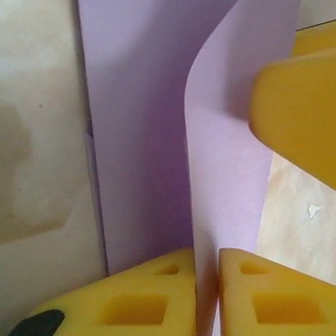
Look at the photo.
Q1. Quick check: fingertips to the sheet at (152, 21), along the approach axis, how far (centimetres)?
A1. 2 cm more.

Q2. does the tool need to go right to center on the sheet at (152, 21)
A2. nope

